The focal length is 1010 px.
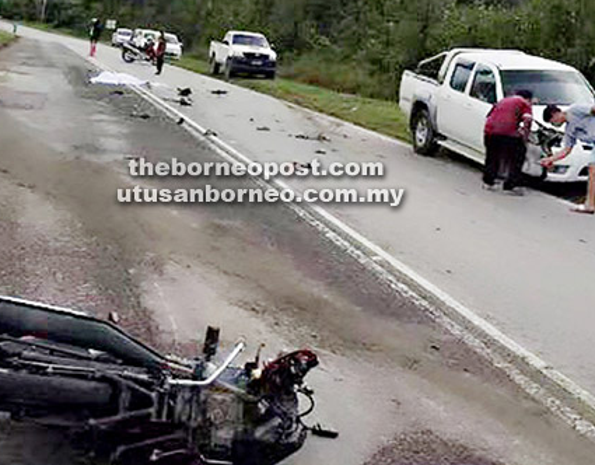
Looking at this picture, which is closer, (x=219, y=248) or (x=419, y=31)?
(x=219, y=248)

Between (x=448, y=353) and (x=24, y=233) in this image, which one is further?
(x=24, y=233)

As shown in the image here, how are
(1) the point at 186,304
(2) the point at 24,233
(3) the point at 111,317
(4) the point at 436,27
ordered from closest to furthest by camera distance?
(3) the point at 111,317 < (1) the point at 186,304 < (2) the point at 24,233 < (4) the point at 436,27

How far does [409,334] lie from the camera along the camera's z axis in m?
6.74

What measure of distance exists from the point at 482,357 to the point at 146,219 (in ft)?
13.9

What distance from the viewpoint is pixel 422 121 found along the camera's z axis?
17076 millimetres

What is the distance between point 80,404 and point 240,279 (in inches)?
140

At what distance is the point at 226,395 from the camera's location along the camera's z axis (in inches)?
173

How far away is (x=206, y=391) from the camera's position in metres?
4.33

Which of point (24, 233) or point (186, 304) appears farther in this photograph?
point (24, 233)

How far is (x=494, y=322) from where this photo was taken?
722 cm

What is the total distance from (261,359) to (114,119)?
518 inches

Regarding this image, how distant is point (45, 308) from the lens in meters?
4.68

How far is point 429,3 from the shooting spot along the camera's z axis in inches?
1281

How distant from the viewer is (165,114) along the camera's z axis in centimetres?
2005

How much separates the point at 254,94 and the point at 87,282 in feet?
75.0

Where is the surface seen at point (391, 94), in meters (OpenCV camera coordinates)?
(3.07, -4.52, 33.14)

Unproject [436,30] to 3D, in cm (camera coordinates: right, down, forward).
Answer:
(437, -638, 3185)

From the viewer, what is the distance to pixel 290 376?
450cm

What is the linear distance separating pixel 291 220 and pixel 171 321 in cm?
405

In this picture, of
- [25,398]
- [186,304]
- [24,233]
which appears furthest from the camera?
[24,233]

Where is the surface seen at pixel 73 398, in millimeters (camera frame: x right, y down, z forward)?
(-935, 692, 4229)

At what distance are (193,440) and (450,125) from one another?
12386 mm
